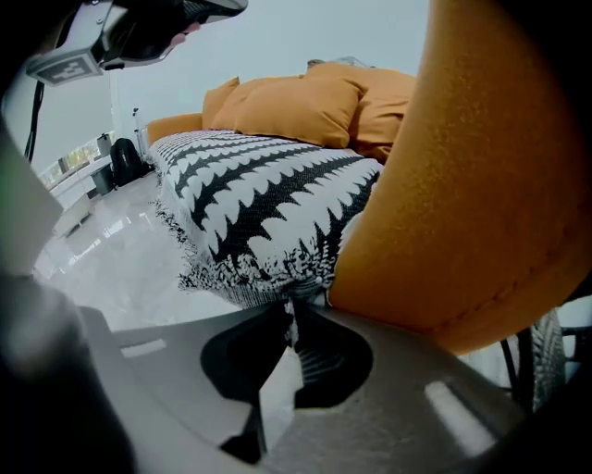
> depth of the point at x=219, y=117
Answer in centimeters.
around 55.4 cm
